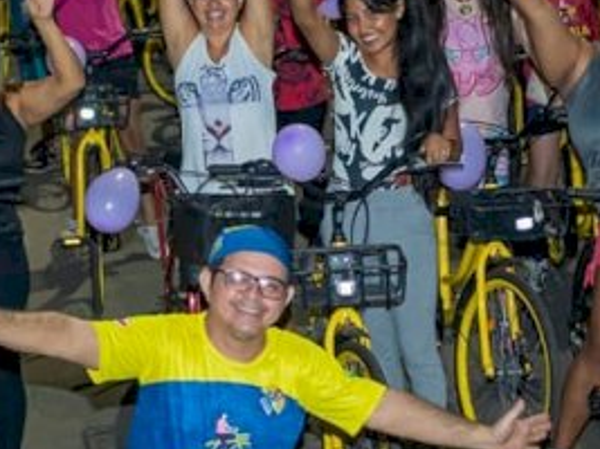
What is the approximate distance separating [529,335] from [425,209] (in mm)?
804

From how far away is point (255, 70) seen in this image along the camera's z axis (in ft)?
21.7

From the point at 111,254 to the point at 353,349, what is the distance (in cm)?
432

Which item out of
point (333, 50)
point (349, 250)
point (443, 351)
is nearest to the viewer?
point (349, 250)

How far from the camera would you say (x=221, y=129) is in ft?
21.6

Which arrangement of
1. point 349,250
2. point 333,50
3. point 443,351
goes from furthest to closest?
1. point 443,351
2. point 333,50
3. point 349,250

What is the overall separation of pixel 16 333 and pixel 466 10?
3870mm

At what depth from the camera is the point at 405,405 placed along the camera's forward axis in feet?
15.2

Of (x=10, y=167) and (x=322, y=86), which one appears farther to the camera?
(x=322, y=86)

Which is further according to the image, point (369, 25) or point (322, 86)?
point (322, 86)

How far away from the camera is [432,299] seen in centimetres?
635

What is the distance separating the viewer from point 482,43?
7.67 meters

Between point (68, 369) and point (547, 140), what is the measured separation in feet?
8.87

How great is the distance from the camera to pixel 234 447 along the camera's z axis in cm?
451

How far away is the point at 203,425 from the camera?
4491 millimetres

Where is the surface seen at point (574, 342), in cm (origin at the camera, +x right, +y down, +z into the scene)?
(111, 48, 675)

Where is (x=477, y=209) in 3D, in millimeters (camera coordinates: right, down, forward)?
(662, -55, 6204)

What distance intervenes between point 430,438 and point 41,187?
7.15 meters

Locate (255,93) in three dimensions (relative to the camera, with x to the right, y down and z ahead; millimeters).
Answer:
(-179, -524, 6618)

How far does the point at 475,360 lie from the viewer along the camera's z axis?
22.9ft

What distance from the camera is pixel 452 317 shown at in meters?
7.43

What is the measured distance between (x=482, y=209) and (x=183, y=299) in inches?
45.8

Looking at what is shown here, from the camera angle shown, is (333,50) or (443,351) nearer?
(333,50)
